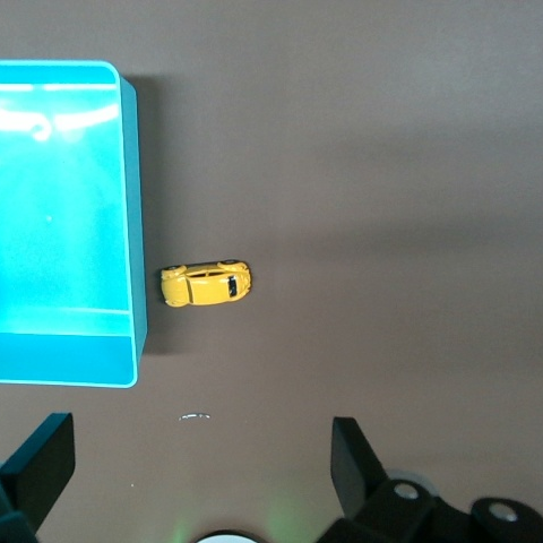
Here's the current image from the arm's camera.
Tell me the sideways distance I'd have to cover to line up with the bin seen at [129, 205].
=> Looks like 8.8 centimeters to the left.
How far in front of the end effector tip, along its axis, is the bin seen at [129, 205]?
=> Close to 27.0 centimeters.
